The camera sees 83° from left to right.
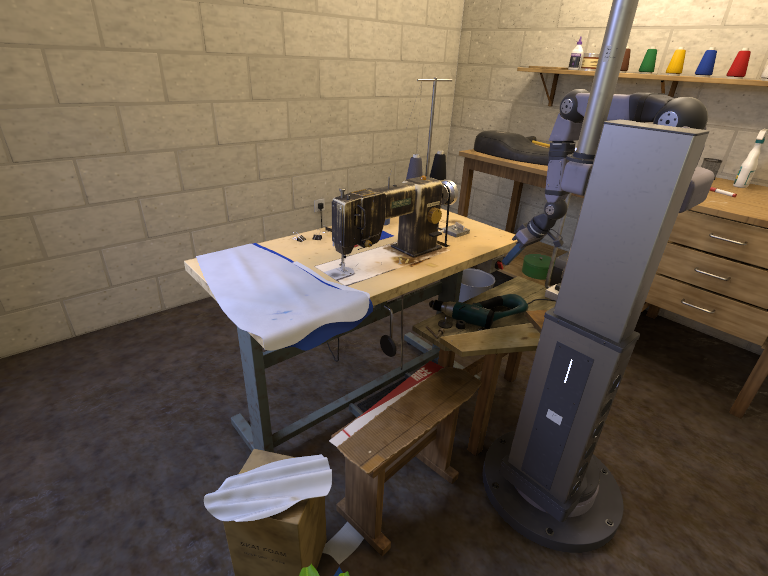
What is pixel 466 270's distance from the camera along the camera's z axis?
260.0 centimetres

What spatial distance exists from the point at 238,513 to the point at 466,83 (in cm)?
326.1

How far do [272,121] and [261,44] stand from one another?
0.395 metres

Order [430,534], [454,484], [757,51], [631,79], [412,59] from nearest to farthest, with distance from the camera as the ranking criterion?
[430,534]
[454,484]
[757,51]
[631,79]
[412,59]

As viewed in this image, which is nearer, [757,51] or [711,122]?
[757,51]

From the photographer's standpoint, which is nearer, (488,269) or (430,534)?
(430,534)

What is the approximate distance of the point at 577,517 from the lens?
1438 mm

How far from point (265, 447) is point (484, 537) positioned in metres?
0.800

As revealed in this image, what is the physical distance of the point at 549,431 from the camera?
1.316m

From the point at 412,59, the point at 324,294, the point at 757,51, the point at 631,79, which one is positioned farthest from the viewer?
the point at 412,59

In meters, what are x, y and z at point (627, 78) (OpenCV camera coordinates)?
(1.415, -1.217, 2.502)

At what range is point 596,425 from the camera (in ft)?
3.988

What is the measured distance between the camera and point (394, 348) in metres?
1.447

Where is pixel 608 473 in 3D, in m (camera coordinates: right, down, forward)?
(0.834, 0.689, 1.600)

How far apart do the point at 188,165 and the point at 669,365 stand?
9.124 ft

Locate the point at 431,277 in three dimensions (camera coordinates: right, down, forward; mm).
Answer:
(155, -34, 1406)

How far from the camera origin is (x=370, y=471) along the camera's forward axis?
113.8 cm

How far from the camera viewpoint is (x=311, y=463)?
1187 mm

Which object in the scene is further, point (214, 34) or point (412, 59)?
point (412, 59)

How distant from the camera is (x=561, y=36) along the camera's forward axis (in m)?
2.710

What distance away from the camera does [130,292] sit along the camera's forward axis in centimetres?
237.9

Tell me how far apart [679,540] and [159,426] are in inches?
76.78

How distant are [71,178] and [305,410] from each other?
1.533m
